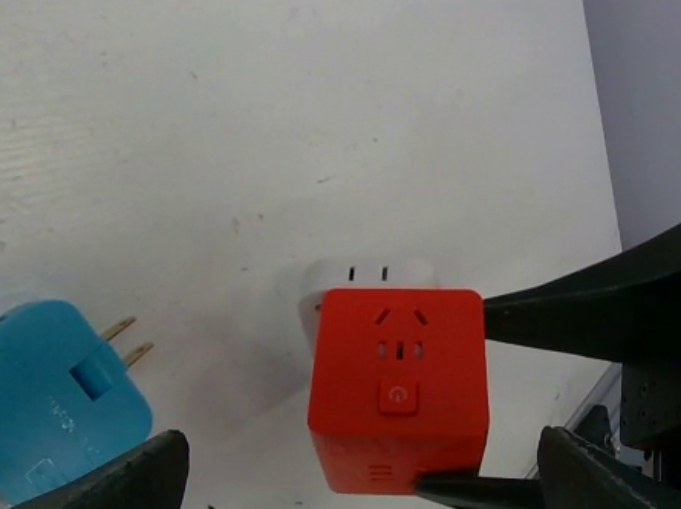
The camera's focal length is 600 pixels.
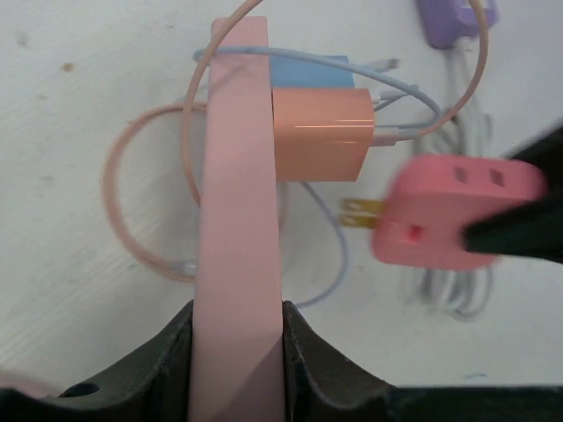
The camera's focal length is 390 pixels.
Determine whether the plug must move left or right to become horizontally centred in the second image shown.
Left.
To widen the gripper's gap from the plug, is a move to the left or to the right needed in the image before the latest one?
Right.
